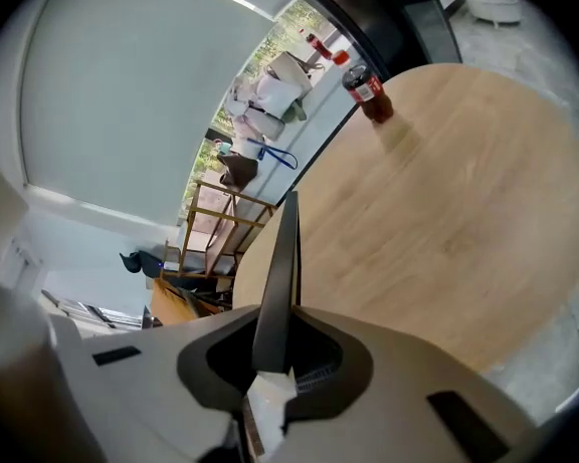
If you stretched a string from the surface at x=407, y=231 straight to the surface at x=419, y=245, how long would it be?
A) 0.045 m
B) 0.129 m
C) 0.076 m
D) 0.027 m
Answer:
D) 0.027 m
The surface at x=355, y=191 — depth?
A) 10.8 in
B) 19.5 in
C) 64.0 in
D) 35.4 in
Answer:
A) 10.8 in
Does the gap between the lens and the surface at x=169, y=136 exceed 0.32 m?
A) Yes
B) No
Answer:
A) Yes
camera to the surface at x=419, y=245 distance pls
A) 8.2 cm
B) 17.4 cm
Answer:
B) 17.4 cm
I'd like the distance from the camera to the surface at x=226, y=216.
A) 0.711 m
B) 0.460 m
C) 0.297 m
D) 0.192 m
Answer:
A) 0.711 m
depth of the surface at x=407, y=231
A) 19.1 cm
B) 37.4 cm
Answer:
A) 19.1 cm
